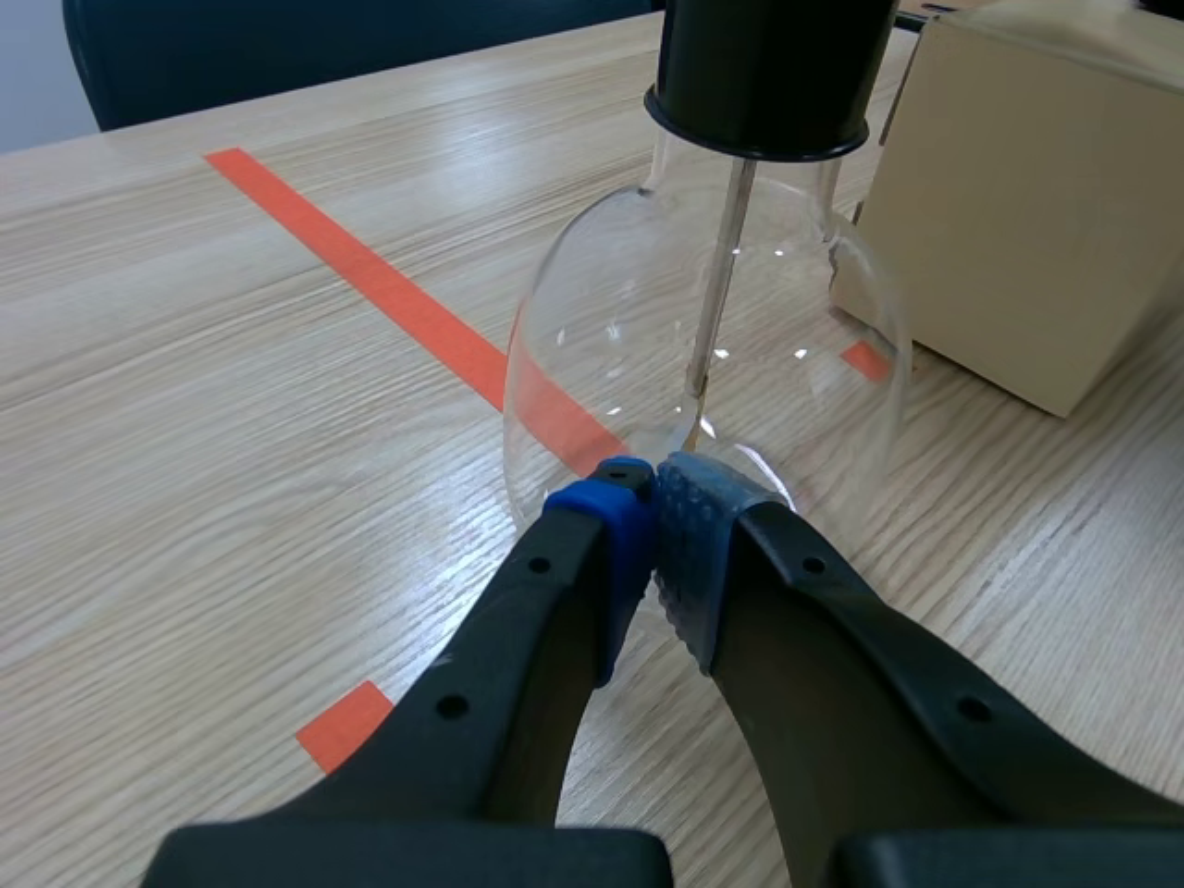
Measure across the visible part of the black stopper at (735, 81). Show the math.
True size ≈ 3.5 cm
Edges: (657, 81), (872, 81)
Size in the image = 872 − 657 = 215 px
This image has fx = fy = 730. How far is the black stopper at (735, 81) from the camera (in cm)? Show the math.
Distance from the camera = focal length × true size ÷ size in the image = 730 × 3.5 ÷ 215 = 11.9 cm
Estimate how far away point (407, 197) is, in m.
0.35
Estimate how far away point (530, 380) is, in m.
0.16
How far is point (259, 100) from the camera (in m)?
0.43
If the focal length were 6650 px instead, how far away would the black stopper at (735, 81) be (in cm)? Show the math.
Distance from the camera = focal length × true size ÷ size in the image = 6650 × 3.5 ÷ 215 = 108.3 cm
